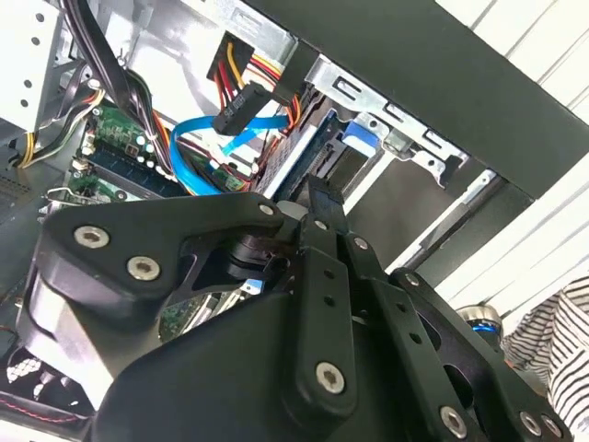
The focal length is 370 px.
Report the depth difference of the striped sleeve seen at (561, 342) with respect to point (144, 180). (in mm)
~215 millimetres

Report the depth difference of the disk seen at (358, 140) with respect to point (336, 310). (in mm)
~88 millimetres

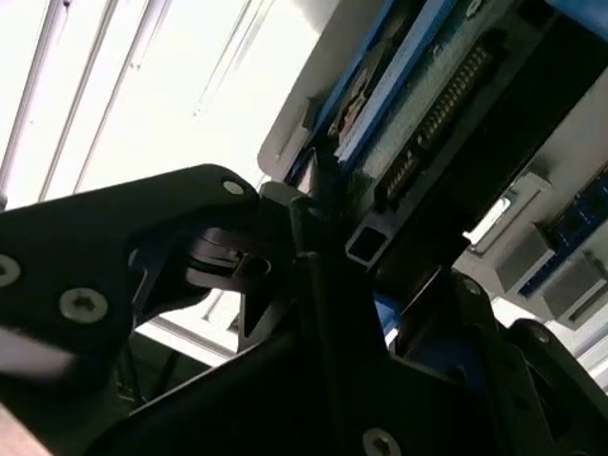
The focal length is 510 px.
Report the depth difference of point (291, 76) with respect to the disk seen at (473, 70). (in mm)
~146 millimetres

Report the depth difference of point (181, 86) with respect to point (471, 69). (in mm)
~154 millimetres

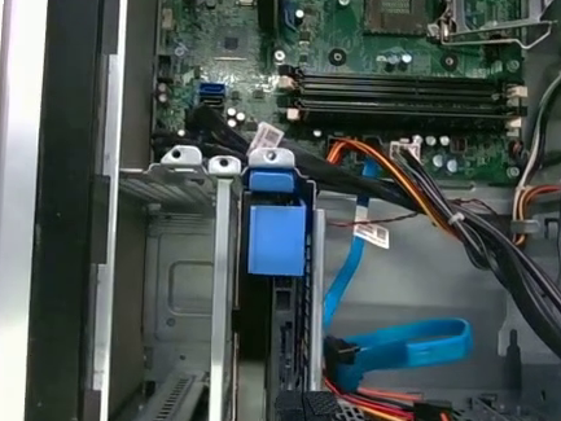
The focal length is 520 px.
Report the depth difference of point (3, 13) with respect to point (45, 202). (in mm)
~184 millimetres

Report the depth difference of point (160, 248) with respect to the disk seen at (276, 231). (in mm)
~151 millimetres

